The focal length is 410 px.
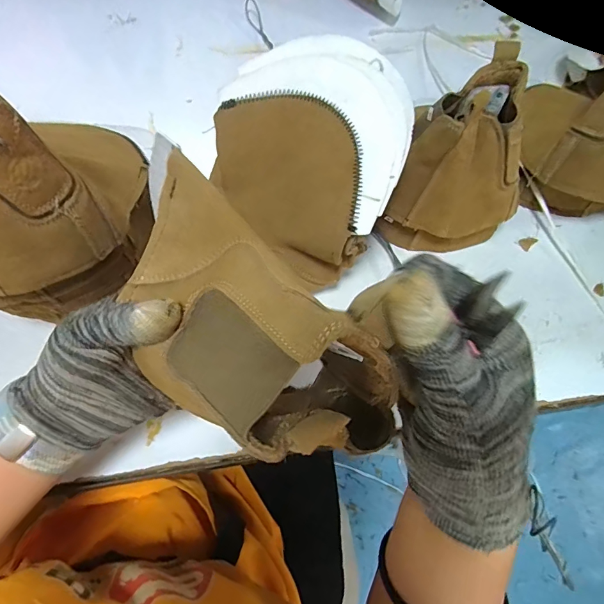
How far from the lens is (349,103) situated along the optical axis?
35.3 centimetres

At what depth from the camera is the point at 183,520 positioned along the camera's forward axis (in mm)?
424

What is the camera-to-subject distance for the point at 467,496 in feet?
0.594

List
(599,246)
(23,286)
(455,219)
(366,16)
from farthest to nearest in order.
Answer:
(366,16), (599,246), (455,219), (23,286)

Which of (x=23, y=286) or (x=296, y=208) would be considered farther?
(x=296, y=208)

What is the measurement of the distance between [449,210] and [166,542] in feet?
1.417

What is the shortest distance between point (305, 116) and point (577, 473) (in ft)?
4.219

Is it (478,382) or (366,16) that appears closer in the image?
(478,382)

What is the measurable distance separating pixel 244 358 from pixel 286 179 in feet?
0.740

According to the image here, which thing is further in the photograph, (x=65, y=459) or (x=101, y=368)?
(x=65, y=459)

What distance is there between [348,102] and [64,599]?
0.410m

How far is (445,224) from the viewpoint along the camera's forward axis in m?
0.421

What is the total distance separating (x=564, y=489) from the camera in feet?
3.777

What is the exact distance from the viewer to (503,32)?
69.8 centimetres

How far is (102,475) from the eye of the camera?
35.4 cm

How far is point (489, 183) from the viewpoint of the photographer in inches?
15.01

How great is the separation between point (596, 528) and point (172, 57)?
144.0 cm

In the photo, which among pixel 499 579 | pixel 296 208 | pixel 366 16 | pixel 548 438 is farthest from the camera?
pixel 548 438

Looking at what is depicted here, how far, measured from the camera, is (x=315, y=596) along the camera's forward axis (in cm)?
44.0

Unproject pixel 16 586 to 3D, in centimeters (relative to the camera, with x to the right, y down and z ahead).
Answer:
(-17.5, 17.5, 25.1)

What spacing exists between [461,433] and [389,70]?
0.354m

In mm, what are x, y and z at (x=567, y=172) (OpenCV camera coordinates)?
(288, -141, 444)

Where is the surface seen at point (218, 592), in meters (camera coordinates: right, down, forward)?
(-0.059, 0.203, 0.287)
